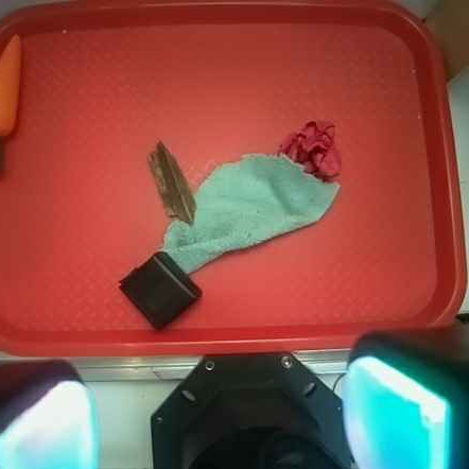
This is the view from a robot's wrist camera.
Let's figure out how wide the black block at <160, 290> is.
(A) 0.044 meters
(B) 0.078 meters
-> (A) 0.044 meters
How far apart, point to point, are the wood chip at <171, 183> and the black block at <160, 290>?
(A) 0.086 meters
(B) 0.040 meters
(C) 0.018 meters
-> (A) 0.086 meters
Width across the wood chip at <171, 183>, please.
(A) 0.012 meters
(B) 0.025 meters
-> (B) 0.025 meters
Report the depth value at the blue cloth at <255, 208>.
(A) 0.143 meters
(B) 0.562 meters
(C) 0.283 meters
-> (C) 0.283 meters
